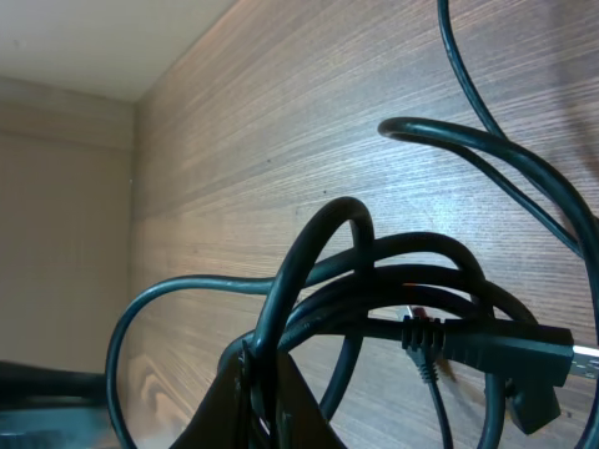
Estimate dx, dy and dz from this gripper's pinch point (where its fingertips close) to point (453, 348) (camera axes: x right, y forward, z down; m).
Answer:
(0.055, 0.031, 0.003)

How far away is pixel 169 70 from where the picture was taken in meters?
0.734

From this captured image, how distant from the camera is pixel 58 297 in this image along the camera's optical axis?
31.89 inches

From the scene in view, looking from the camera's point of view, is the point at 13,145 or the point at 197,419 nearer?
the point at 197,419

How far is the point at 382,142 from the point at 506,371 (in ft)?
0.748

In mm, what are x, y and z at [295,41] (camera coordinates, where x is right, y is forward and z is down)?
(-5, 421, -190)

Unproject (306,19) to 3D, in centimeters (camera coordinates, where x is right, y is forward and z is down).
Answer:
(0.6, 40.6, -20.6)

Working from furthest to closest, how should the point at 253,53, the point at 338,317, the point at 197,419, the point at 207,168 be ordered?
the point at 207,168 → the point at 253,53 → the point at 338,317 → the point at 197,419

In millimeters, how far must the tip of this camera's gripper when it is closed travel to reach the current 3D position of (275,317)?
16

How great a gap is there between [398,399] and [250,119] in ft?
1.125

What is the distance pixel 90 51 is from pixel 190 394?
0.596m

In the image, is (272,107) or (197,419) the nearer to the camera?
(197,419)

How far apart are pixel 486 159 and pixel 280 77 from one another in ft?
0.844

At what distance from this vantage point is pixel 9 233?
2.504ft

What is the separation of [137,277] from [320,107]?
632mm

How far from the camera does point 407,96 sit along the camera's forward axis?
1.008 ft

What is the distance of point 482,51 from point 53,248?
853 mm

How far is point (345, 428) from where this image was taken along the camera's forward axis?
1.135 feet

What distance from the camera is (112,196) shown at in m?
0.883

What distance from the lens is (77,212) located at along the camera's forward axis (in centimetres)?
83.9

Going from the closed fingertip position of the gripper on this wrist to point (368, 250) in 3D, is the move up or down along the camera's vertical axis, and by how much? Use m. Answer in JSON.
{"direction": "up", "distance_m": 0.027}

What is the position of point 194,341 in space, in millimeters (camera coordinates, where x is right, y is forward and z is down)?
(-160, 599, 176)

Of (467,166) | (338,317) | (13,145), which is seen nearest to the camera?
(338,317)

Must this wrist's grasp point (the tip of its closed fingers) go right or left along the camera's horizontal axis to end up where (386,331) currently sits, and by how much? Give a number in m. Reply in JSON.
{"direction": "right", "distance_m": 0.036}

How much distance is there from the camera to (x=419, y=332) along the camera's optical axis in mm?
128

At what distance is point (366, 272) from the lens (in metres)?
0.123

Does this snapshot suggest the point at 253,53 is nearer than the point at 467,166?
No
